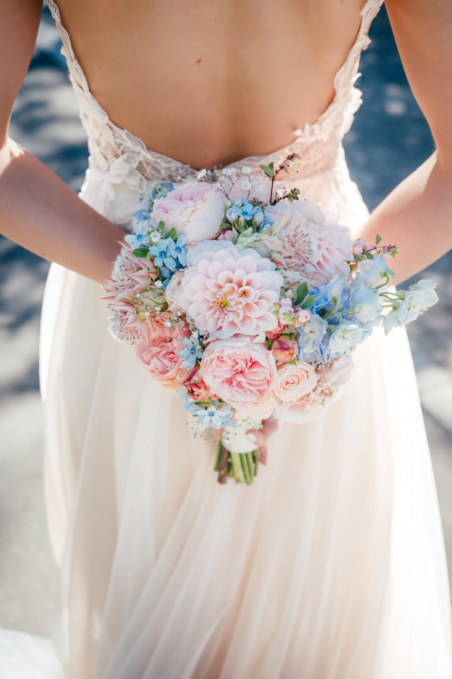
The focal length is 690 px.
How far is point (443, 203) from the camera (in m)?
0.705
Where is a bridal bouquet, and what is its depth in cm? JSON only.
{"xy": [251, 304], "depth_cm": 52.9}
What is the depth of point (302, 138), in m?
0.745
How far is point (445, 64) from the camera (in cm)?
63.6
